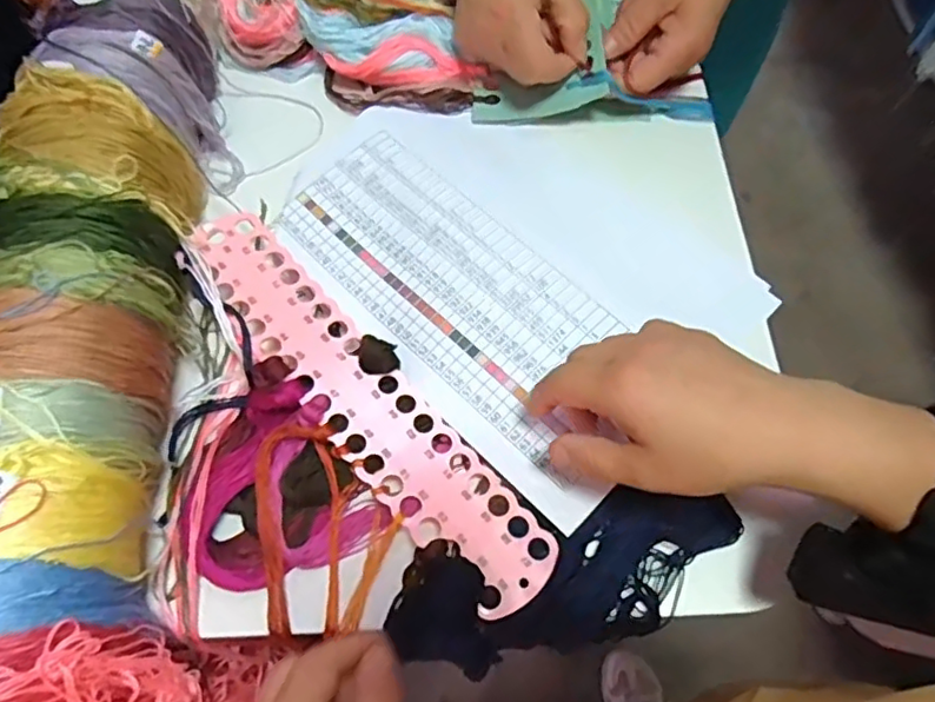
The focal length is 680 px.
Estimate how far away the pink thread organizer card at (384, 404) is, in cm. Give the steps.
Edge pixels: (202, 226), (536, 593)
Physical span ~ 28.5 cm
Apparent span = sqrt((536 - 202)**2 + (593 - 226)**2) = 496 px
Distance from the camera = focal length * physical span / apparent span = 680 * 28.5 / 496 = 39.1 cm
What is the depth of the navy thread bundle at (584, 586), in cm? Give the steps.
Edge pixels: (383, 630), (743, 526)
Physical span ~ 19.9 cm
Apparent span = sqrt((743 - 383)**2 + (630 - 526)**2) = 375 px
Distance from the camera = focal length * physical span / apparent span = 680 * 19.9 / 375 = 36.1 cm
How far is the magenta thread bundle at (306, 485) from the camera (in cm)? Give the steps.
Edge pixels: (215, 585), (369, 499)
Physical span ~ 9.7 cm
Apparent span = sqrt((369 - 215)**2 + (585 - 499)**2) = 176 px
Distance from the camera = focal length * physical span / apparent span = 680 * 9.7 / 176 = 37.5 cm
